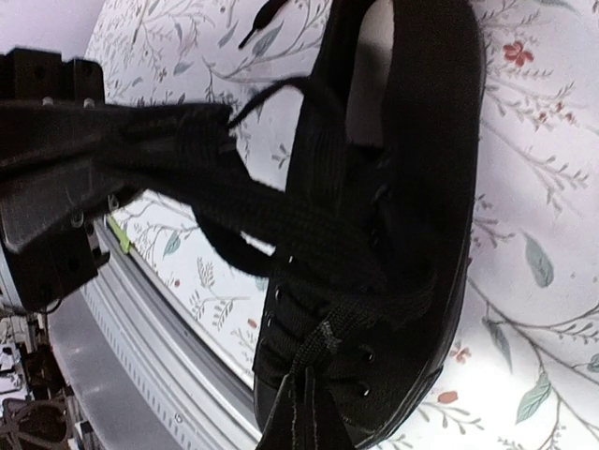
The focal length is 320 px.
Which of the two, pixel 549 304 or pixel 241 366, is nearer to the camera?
pixel 549 304

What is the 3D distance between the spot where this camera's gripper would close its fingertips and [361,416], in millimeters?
46

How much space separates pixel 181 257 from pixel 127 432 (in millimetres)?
357

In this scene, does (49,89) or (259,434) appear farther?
(259,434)

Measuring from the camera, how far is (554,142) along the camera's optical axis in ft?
0.341

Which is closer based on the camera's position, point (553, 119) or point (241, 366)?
point (553, 119)

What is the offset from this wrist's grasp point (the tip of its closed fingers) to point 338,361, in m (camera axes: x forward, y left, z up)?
(0.023, -0.013, -0.002)

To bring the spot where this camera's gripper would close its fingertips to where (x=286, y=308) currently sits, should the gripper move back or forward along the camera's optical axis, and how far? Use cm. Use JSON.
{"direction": "forward", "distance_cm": 2.6}

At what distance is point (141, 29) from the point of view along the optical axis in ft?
1.001

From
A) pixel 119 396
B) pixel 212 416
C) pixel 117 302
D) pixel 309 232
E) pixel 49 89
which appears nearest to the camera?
pixel 309 232

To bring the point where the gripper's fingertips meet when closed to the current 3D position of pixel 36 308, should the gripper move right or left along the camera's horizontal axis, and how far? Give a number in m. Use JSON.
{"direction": "left", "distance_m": 0.093}

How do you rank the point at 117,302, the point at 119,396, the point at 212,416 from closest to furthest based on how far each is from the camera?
1. the point at 212,416
2. the point at 117,302
3. the point at 119,396

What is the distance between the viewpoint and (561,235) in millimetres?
104

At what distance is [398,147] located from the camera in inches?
3.86

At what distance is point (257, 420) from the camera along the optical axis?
147mm

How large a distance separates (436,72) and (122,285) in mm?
358

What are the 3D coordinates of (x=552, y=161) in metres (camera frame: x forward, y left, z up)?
(0.105, -0.107, 0.026)

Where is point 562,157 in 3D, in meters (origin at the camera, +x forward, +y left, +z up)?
(0.102, -0.111, 0.028)

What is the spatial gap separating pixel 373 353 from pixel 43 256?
12.9 cm

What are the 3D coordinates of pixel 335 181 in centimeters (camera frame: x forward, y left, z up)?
(9.0, -1.0, 1.2)

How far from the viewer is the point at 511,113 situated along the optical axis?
114 millimetres

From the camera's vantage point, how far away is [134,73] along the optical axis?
0.306 m

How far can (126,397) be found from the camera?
341 millimetres

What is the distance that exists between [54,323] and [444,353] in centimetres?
85.6

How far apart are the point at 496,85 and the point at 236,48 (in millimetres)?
177

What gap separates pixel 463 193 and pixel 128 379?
1.349 feet

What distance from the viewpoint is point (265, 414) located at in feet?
0.465
